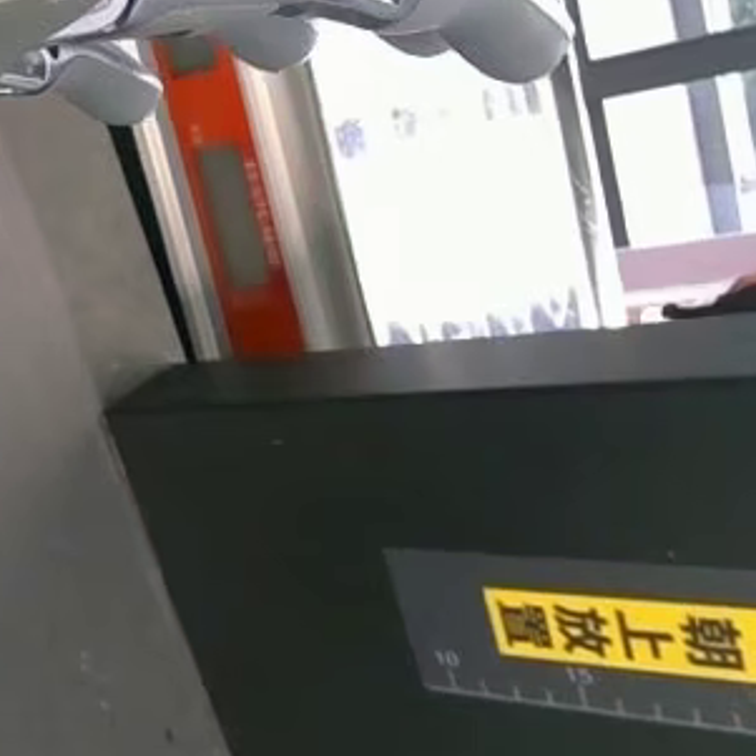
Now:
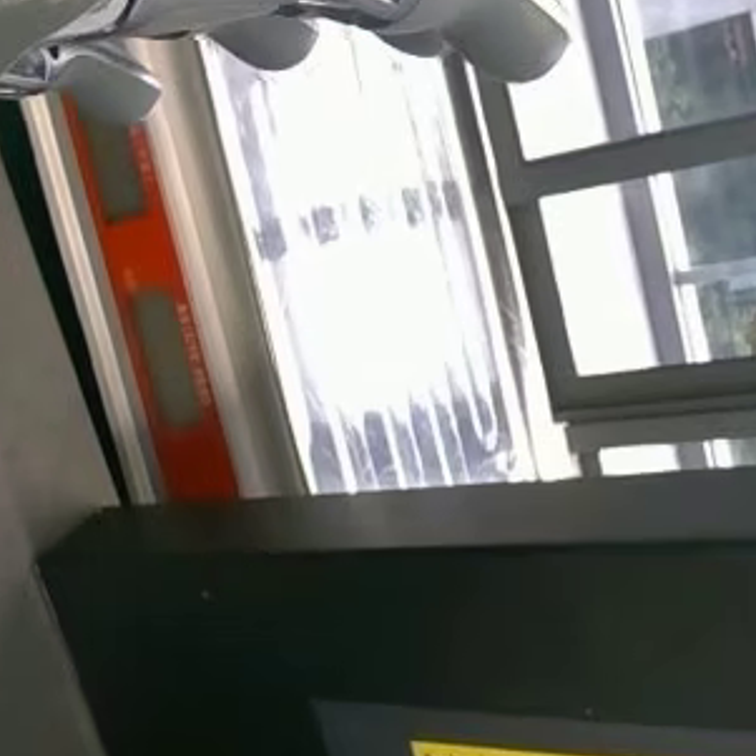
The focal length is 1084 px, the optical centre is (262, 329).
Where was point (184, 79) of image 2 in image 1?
out of view
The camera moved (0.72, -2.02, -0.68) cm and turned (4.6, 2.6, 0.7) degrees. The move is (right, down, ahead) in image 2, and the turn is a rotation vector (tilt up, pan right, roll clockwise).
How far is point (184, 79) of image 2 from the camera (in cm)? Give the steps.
In image 1: out of view, so can't triangulate
Depth ~ 38.9 cm
